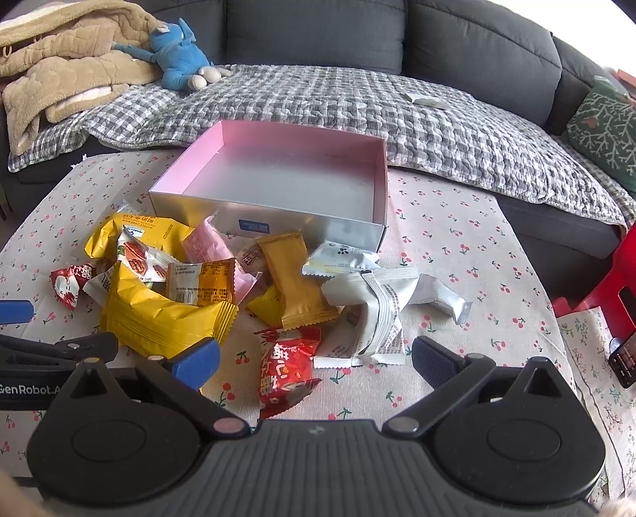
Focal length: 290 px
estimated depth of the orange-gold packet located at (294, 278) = 223 mm.
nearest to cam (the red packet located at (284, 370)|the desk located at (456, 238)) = The red packet.
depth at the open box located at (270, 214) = 272 mm.
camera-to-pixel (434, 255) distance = 306 mm.
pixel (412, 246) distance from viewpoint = 311 mm.
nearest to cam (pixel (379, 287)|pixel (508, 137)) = Pixel (379, 287).
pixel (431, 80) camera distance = 724 mm.
